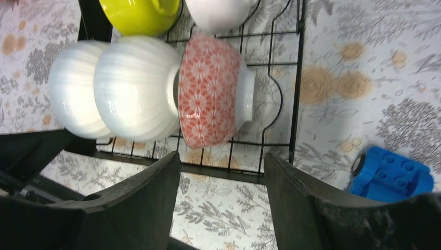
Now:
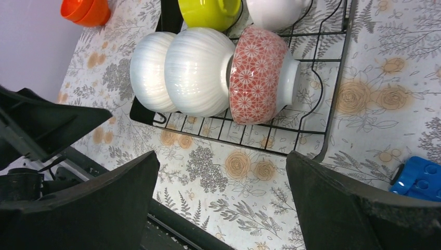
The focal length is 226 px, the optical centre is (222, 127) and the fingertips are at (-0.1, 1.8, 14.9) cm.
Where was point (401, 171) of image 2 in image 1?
[363, 162]
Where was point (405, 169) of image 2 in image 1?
[367, 160]
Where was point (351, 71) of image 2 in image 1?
[311, 57]
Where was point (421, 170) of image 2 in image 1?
[380, 160]
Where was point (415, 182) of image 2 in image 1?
[375, 173]
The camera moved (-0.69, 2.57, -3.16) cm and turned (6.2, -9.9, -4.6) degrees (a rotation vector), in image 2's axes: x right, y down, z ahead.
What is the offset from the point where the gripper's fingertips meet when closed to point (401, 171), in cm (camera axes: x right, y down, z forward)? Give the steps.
In image 1: (363, 162)
Lens distortion: small
Corrected for the turn = (363, 162) rotated by (-6.2, 9.9, 4.6) degrees = (425, 209)
Shift in y = 209 - 171 = 38 px
Pixels from centre = 209 - 127 = 82 px
Depth = (focal length · move down - pixels from centre · move ahead) / shift = (226 · 2.57 - 82 · (-3.16)) / 38 = (580.82 - (-259.12)) / 38 = 839.94 / 38 = 22.1 cm
Right of the camera ≈ 17.8 cm
Down from the camera ≈ 4.4 cm
Offset = (right, down, depth) - fingertips = (17.8, 4.4, 22.1) - (-0.1, 1.8, 14.9) = (17.9, 2.6, 7.2) cm
Between the fingers? no
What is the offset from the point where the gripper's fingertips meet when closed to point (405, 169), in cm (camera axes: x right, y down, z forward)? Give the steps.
In image 1: (367, 160)
Lens distortion: small
Corrected for the turn = (367, 160) rotated by (-6.2, 9.9, 4.6) degrees = (430, 208)
Shift in y = 208 - 169 = 39 px
Pixels from centre = 208 - 127 = 81 px
Depth = (focal length · move down - pixels from centre · move ahead) / shift = (226 · 2.57 - 81 · (-3.16)) / 39 = (580.82 - (-255.96)) / 39 = 836.78 / 39 = 21.5 cm
Right of the camera ≈ 17.7 cm
Down from the camera ≈ 4.0 cm
Offset = (right, down, depth) - fingertips = (17.7, 4.0, 21.5) - (-0.1, 1.8, 14.9) = (17.8, 2.2, 6.6) cm
Between the fingers? no
